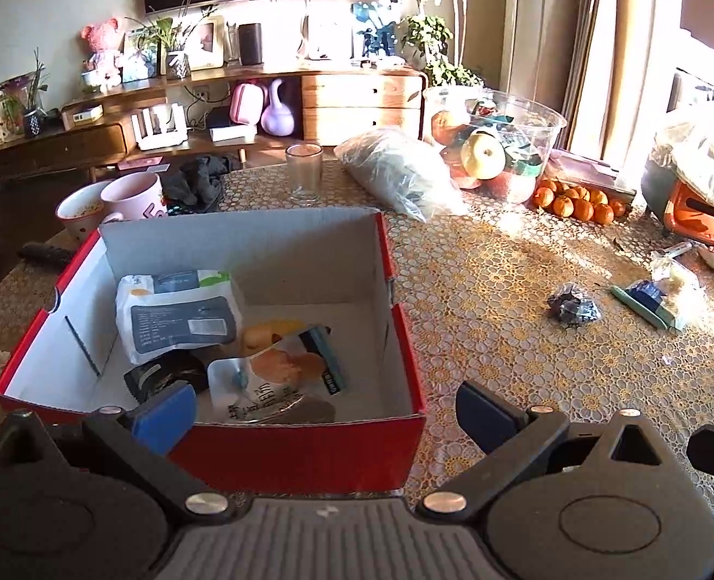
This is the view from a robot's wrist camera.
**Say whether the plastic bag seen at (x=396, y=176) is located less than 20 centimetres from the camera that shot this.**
No.

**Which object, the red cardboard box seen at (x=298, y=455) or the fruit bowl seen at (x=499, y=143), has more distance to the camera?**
The fruit bowl.

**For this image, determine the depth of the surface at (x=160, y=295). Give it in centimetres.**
34.3 centimetres.

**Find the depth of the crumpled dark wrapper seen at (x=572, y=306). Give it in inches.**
15.3 inches.

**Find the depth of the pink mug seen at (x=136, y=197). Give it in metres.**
0.418 metres.

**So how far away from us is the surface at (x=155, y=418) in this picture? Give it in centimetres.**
10.1 centimetres.

